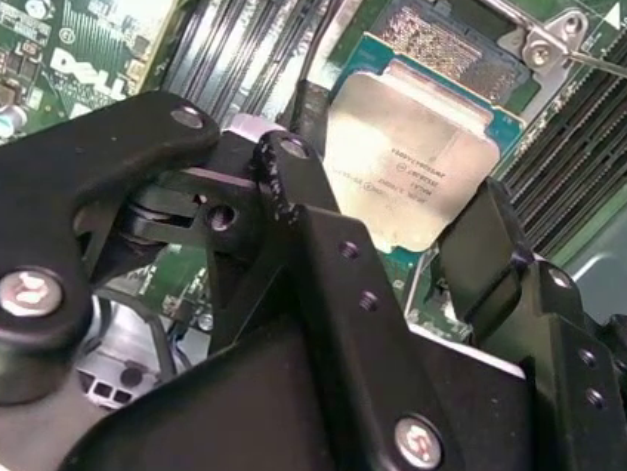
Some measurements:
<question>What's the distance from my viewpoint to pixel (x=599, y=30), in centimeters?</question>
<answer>17.6 centimeters or so.</answer>
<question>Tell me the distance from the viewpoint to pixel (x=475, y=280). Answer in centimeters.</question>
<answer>It's roughly 13.3 centimeters from the lens.</answer>
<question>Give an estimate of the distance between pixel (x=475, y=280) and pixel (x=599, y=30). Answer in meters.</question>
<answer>Estimated: 0.103 meters.</answer>
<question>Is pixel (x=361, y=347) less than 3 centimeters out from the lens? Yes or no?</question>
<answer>No.</answer>
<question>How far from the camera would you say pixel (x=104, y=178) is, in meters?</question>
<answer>I'd estimate 0.083 meters.</answer>
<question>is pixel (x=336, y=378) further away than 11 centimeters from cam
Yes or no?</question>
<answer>No.</answer>
